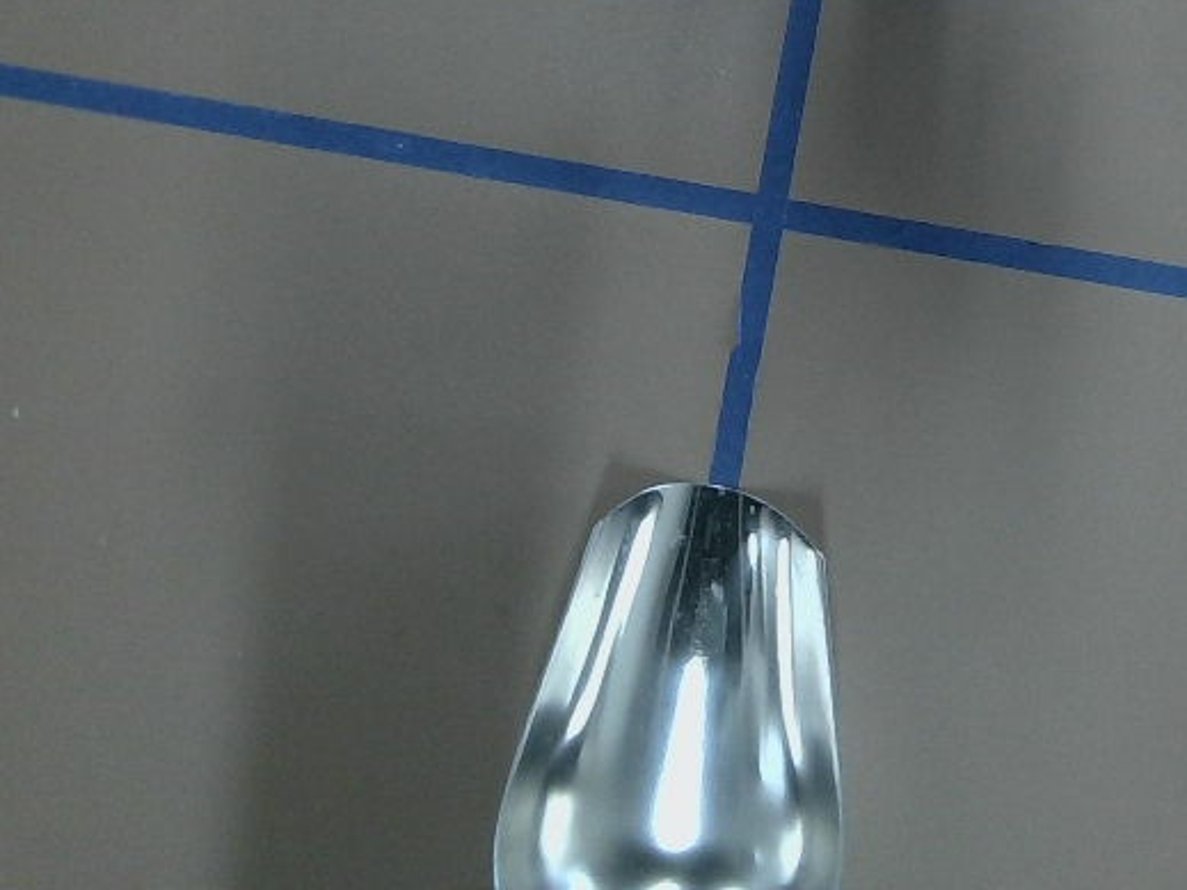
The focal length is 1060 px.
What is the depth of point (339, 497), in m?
0.331
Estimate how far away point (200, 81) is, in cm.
33.1
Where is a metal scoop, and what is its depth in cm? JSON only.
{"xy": [678, 751], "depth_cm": 30.9}
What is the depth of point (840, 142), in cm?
34.1
